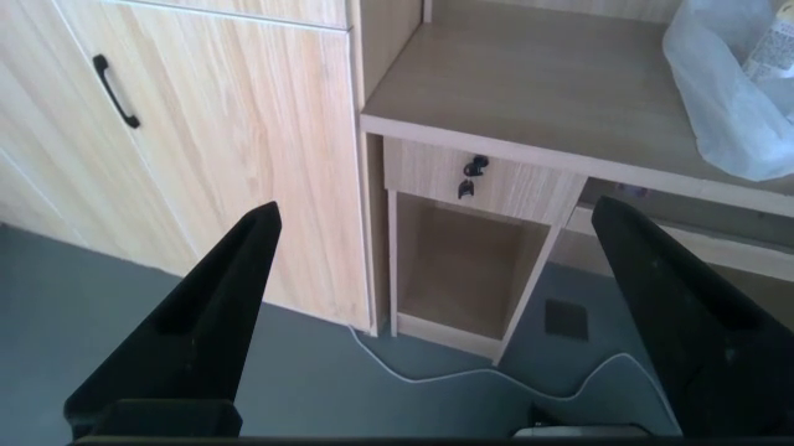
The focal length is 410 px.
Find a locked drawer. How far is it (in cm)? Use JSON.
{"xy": [530, 192], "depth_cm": 59.5}
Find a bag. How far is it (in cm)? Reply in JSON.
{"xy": [740, 112], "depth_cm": 47.3}
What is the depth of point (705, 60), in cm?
53.4
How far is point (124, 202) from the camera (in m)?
0.920
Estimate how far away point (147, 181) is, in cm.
82.8
